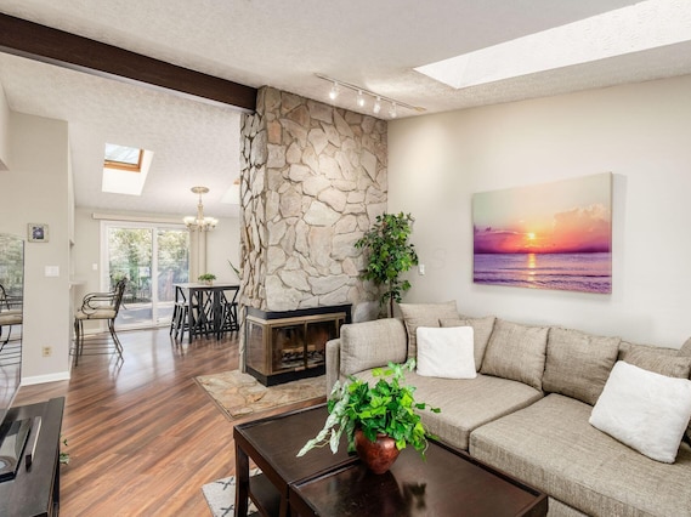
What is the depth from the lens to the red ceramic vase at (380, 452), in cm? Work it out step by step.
Edge pixels: (356, 451), (400, 451)
True span across the line of sight: about 16.7 cm
Span in pixels = 400 - 356 = 44 px
Focal length: about 400 px
Depth = focal length * true span / span in pixels = 400 * 16.7 / 44 = 151.8 cm
